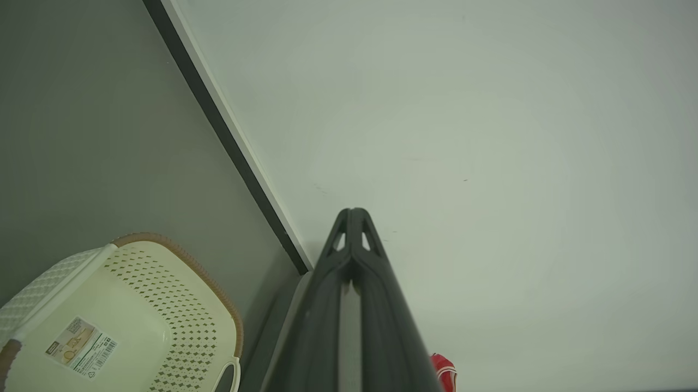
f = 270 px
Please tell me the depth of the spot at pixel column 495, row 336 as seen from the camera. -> 102.4 centimeters
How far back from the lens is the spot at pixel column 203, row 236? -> 58.9 centimeters
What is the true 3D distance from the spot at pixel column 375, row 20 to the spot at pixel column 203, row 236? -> 57.3 centimeters
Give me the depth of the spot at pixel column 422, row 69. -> 52.2 centimeters
